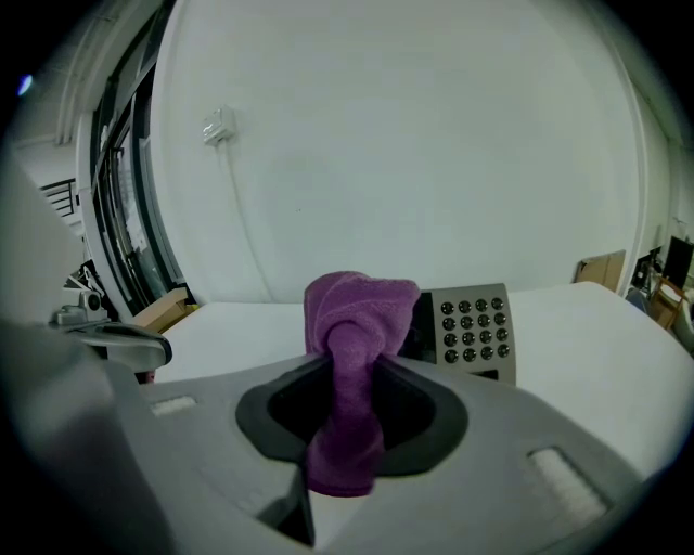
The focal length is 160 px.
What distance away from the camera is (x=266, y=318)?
13.64 inches

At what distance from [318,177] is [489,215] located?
0.399m

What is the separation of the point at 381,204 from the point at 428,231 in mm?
121

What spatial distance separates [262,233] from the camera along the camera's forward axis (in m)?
0.386

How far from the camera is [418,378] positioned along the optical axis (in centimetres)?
6.8

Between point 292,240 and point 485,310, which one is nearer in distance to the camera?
point 485,310

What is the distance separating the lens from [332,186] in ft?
1.063

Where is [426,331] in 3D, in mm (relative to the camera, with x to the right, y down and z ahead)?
(57, 41, 111)

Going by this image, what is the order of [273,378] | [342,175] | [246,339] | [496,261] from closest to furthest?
1. [273,378]
2. [246,339]
3. [342,175]
4. [496,261]

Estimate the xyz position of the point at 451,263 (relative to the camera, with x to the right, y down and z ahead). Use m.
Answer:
(0.247, -0.028, 0.359)

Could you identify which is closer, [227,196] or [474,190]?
[474,190]

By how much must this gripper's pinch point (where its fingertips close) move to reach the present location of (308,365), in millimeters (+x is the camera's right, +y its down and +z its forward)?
(-16, -3, -24)

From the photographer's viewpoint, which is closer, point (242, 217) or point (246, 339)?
point (246, 339)

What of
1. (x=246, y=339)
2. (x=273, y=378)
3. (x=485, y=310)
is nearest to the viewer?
(x=273, y=378)

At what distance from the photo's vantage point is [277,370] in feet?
0.243

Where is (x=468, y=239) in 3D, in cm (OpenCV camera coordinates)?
(28.0, -8.5, 33.0)

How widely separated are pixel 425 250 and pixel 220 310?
0.601 m

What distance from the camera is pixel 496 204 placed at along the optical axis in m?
0.287

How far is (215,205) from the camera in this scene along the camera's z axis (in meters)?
0.367

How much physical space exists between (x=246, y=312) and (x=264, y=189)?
1.039 ft

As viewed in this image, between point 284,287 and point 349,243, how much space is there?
8.81 inches

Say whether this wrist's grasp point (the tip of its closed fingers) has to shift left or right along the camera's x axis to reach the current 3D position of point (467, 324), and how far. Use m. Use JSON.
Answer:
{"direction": "right", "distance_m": 0.095}

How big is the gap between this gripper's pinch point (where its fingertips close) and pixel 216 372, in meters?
0.262

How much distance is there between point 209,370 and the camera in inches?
8.31

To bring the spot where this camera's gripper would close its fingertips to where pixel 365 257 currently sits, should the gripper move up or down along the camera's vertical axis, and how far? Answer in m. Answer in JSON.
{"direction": "up", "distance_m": 0.095}

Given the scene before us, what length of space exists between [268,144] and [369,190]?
0.850 ft

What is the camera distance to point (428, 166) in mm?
282
